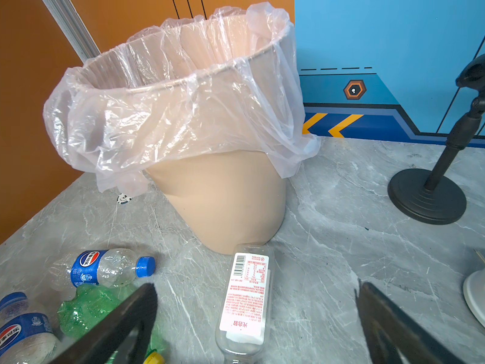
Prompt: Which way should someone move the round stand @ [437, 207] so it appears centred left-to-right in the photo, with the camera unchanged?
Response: Left

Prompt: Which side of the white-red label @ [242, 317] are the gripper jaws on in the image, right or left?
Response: Right

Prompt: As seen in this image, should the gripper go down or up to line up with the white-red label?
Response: Down

